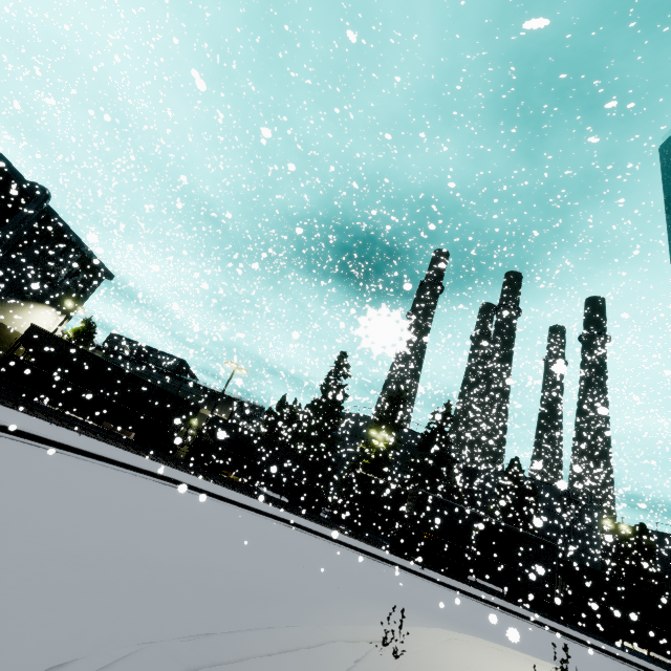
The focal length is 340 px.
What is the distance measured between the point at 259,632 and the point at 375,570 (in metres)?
13.2

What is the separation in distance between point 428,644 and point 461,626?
629cm

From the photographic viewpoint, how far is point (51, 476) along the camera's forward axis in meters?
7.25

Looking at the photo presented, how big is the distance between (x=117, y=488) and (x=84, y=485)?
4.78 feet

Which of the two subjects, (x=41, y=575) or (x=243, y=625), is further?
(x=243, y=625)

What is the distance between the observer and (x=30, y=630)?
250 cm

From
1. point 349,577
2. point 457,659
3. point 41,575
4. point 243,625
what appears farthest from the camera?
point 349,577

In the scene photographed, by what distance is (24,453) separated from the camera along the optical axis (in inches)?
330

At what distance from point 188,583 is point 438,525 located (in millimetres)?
26039

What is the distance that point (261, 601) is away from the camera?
16.7 ft

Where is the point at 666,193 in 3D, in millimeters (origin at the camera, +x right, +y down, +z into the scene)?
(4602, -1977, 4668)

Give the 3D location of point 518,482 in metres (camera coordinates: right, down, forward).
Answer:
(21.64, 17.43, 39.69)

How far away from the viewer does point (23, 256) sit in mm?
31766

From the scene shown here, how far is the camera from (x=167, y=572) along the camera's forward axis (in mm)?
4664

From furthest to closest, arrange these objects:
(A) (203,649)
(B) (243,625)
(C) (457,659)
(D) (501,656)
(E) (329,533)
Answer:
(E) (329,533)
(D) (501,656)
(C) (457,659)
(B) (243,625)
(A) (203,649)

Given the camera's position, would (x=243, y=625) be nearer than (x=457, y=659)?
Yes

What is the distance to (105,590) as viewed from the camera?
3.50 meters

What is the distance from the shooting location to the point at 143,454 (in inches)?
811

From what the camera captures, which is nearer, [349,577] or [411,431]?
[349,577]

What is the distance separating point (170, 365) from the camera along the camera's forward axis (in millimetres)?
42156

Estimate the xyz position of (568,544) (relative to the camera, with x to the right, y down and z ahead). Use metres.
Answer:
(27.90, 25.02, 40.12)

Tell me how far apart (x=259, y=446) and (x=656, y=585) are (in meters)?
45.2

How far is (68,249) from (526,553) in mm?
51066
